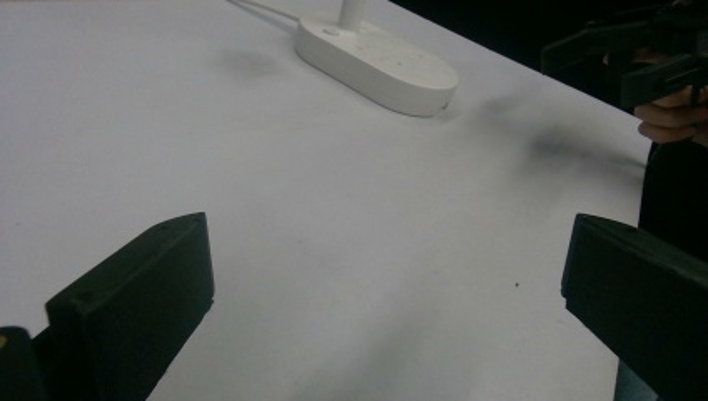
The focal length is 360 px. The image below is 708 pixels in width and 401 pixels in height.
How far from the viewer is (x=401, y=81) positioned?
1.025 feet

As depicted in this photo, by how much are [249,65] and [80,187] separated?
18.8cm

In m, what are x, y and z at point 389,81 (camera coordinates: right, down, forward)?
(0.031, -0.105, 0.316)

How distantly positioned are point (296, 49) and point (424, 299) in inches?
11.40

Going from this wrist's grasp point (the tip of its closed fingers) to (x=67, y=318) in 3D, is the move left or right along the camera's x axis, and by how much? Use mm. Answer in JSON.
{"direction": "left", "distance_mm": 52}

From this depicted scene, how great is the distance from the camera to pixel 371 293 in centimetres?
18.7

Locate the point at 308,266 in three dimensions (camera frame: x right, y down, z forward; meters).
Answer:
(-0.024, 0.034, 0.189)

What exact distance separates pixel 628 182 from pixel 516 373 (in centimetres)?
27.6

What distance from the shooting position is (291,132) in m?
0.270

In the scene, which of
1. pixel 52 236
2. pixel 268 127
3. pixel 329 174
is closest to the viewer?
pixel 52 236

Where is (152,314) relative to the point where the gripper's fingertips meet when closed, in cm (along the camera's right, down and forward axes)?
(-4.6, 1.3, -4.8)

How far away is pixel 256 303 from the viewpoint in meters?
0.168

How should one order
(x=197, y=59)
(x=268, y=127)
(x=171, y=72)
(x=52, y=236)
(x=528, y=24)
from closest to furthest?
(x=52, y=236) → (x=268, y=127) → (x=171, y=72) → (x=197, y=59) → (x=528, y=24)

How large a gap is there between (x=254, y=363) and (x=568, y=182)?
11.77 inches

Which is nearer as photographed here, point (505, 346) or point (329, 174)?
point (505, 346)

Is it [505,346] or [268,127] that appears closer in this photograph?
[505,346]

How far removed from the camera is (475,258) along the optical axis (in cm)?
22.3

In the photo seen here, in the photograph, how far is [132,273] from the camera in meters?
0.062

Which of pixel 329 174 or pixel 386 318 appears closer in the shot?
pixel 386 318

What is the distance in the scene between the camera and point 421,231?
228 millimetres

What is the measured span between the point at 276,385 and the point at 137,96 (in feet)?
0.733

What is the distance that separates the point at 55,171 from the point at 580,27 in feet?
2.220

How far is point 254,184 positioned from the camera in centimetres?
22.2

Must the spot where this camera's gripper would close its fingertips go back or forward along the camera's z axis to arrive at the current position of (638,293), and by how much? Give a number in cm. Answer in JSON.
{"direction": "back", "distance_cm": 4.4}

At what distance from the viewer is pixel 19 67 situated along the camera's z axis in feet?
0.811

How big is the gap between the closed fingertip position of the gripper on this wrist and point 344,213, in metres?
0.111

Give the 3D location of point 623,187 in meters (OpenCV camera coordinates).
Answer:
(0.254, -0.012, 0.339)
